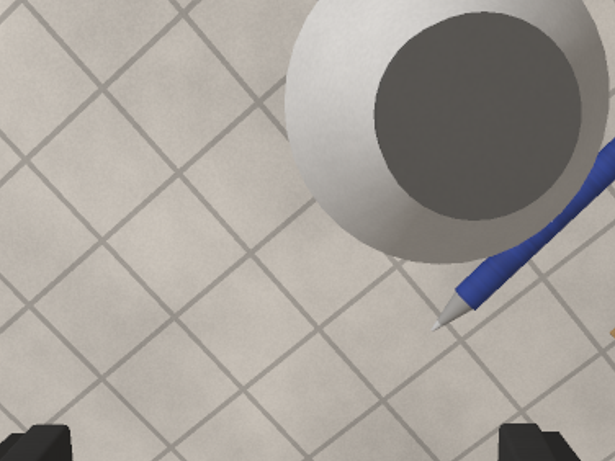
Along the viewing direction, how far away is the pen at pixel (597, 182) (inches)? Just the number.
9.2
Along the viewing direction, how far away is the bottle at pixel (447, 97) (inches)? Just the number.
4.5
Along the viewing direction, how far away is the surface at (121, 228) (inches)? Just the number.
10.0
